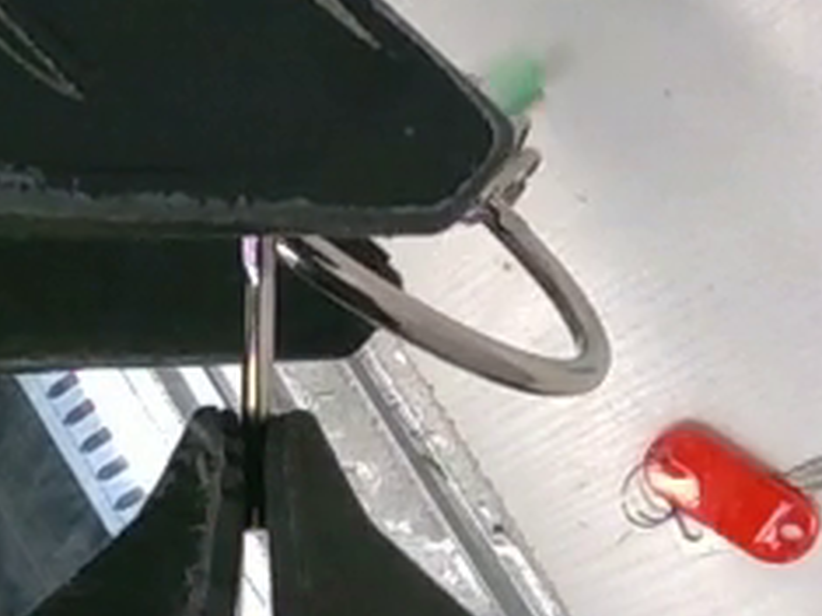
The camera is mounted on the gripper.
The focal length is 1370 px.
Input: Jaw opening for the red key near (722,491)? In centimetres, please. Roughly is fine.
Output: 2
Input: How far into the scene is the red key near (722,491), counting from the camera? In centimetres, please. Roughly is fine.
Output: 37
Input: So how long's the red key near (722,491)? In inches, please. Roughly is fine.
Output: 2
